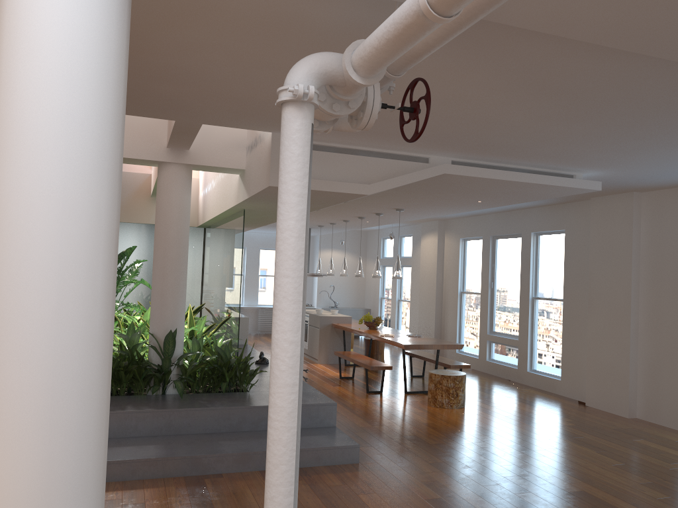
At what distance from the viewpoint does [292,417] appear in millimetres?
1832

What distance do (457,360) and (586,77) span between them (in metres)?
8.18

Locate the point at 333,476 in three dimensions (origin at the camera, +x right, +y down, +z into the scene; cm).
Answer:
(-4, 173, 455)

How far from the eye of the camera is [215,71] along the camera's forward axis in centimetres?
337

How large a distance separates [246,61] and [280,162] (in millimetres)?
1539

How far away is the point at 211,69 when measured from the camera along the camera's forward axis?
10.9 feet

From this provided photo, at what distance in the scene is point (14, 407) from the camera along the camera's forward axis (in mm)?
1429

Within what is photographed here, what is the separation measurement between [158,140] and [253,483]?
322 cm

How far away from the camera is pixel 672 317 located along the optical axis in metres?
6.62

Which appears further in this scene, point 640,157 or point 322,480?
point 640,157

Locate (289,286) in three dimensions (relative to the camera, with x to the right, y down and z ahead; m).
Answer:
(-0.15, 0.10, 1.84)

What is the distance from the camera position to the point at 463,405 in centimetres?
718

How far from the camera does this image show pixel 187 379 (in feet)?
18.3

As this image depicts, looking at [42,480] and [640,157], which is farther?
[640,157]

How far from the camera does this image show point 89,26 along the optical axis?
151 cm

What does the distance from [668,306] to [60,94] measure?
691 centimetres

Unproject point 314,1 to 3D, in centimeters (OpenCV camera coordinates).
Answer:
(-10, -106, 246)

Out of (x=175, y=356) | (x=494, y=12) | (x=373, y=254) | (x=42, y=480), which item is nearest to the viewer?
(x=42, y=480)

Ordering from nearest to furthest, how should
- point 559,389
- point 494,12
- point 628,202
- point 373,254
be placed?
point 494,12 < point 628,202 < point 559,389 < point 373,254

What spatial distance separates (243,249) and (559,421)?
9708mm

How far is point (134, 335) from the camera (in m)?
5.61

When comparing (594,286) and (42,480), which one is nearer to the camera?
(42,480)

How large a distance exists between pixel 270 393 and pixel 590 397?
6795 mm
